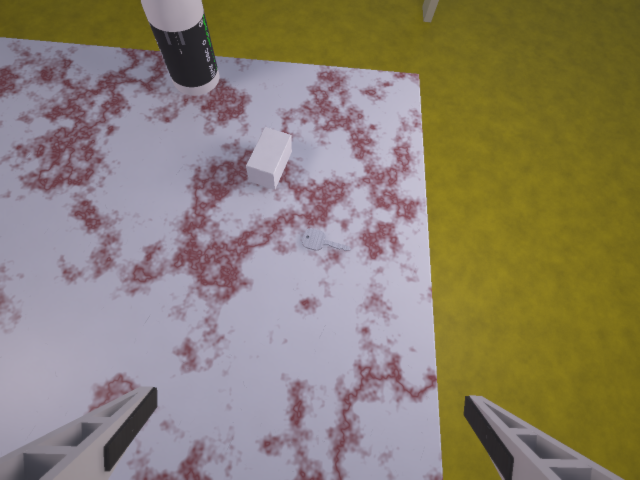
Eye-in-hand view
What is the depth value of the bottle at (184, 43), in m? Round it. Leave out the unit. 0.45
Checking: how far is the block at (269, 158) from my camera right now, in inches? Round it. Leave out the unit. 18
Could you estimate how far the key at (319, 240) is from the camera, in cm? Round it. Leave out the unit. 45
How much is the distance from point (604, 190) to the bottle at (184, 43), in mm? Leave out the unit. 1571
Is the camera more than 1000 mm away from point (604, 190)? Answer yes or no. Yes
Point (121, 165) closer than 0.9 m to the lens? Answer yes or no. Yes
